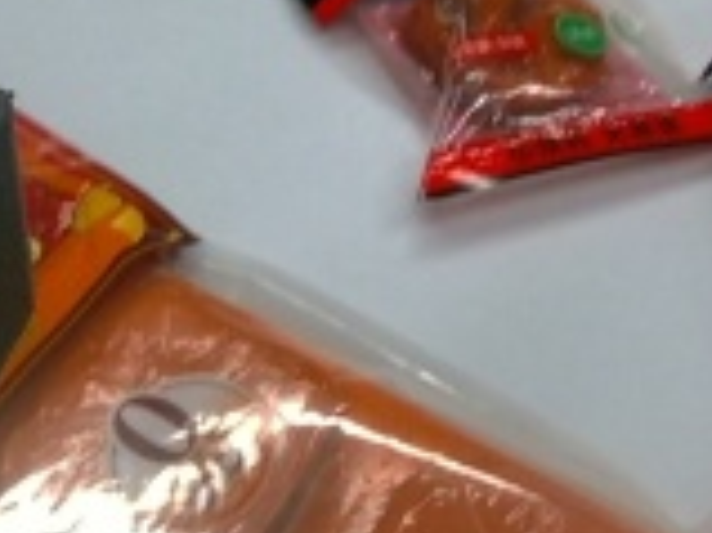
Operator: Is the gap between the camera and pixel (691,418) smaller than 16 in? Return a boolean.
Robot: True
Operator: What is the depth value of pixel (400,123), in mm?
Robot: About 292 mm.
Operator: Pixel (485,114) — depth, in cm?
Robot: About 27.3 cm.
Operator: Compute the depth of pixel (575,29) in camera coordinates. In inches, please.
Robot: About 11.3 in.
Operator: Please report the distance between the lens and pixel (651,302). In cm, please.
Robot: About 25.6 cm.
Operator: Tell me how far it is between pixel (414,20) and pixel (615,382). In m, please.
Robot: About 0.125 m.
